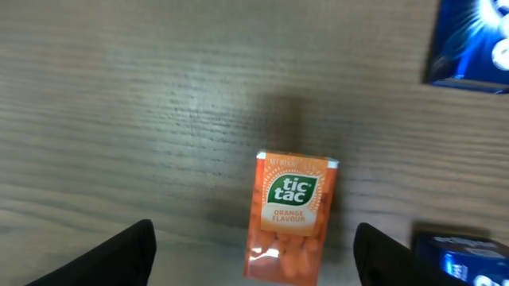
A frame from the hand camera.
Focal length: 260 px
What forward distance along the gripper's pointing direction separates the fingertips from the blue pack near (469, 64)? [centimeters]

That'd be 4.9 centimeters.

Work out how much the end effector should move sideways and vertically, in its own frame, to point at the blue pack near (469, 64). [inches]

It's 3.6 inches right and 2.2 inches up in the gripper's frame.

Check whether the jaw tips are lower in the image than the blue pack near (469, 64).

Yes.

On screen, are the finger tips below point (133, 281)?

No.

